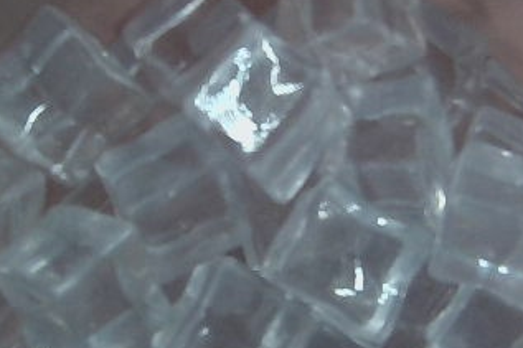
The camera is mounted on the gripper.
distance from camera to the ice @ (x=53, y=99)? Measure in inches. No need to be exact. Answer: 6 in
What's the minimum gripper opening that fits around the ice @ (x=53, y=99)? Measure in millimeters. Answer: 25 mm
